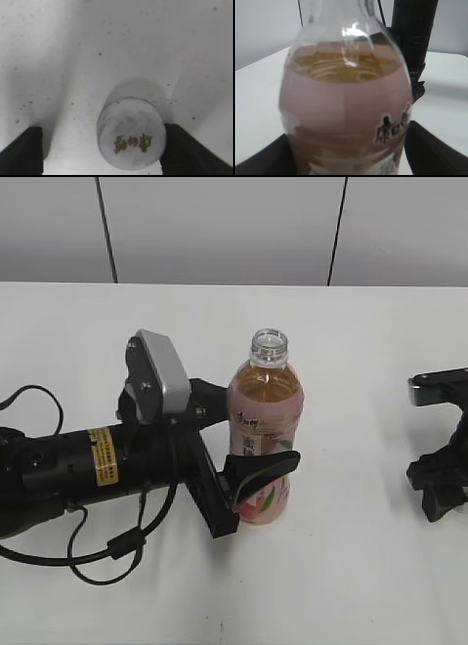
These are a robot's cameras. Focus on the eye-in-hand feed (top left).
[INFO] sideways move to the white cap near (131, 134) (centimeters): right: 1.1
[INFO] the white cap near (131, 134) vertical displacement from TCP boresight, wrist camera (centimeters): up: 1.3
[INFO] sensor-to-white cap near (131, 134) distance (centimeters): 10.5
